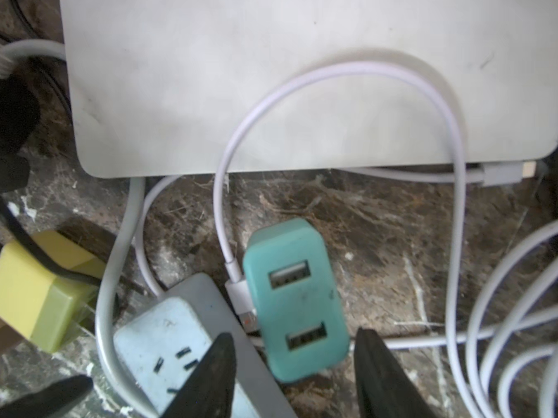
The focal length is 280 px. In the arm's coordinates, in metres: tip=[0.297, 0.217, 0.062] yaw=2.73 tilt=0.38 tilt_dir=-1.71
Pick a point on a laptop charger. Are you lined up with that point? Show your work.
Laptop charger: at (295, 297)
Where the gripper would land: (298, 340)
Error right in the image ≈ -0.001 m
Error up in the image ≈ 0.014 m
Image right, in the arm's axes = (cos(yaw), sin(yaw)) = (cos(2.73), sin(2.73)) = (-0.916, 0.400)
Image up, in the arm's axes = (-sin(yaw), cos(yaw)) = (-0.400, -0.916)
Move = error right × image right + error up × image up = -0.001 × (-0.916, 0.400) + 0.014 × (-0.400, -0.916) = (-0.005, -0.013) m
Target = tip + move = (0.297, 0.217) + (-0.005, -0.013) = (0.292, 0.204) m
Length of the move = √((-0.005)² + (-0.013)²) = 0.014 m
Lined up (within 0.02 m)? 0.014 < 0.02, so yes
